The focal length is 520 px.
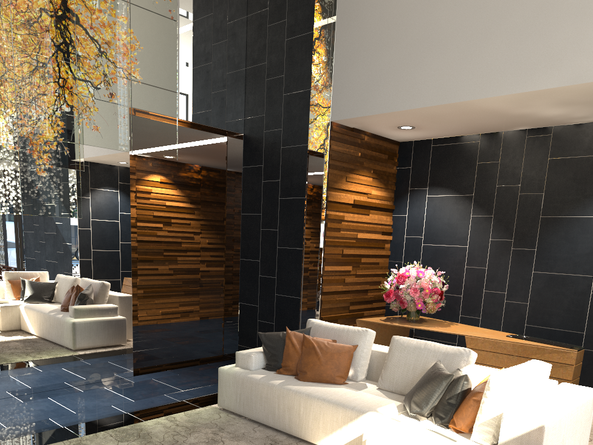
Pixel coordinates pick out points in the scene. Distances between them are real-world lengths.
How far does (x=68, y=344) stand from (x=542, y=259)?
16.1 feet

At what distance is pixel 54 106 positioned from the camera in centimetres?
423

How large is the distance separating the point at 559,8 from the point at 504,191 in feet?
6.24

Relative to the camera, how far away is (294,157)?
6199mm

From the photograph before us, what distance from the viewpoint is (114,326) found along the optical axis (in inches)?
215

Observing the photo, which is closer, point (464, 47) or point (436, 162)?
point (464, 47)

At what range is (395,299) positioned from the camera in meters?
5.73

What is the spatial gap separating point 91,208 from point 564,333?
4.92 metres

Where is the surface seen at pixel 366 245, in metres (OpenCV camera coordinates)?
(0.83, 0.28, 6.37)

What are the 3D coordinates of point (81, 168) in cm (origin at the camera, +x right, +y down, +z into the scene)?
(-206, -49, 530)

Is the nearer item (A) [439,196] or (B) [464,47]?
(B) [464,47]

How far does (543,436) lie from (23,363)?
4466mm

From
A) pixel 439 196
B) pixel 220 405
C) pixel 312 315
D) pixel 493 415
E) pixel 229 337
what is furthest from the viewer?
pixel 229 337

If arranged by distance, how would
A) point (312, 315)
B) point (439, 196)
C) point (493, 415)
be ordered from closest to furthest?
point (493, 415)
point (312, 315)
point (439, 196)

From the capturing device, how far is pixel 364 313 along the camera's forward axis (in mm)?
6394

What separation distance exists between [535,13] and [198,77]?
3427 millimetres

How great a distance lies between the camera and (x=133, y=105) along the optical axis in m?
4.71

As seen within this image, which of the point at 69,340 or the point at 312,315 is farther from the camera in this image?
the point at 312,315

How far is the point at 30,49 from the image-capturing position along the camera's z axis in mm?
4124

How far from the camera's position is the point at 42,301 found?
4.94m

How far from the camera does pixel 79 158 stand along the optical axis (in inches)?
171

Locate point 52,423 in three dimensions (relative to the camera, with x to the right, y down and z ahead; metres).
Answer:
(-2.01, 1.62, 4.05)

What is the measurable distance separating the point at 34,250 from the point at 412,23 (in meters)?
4.02
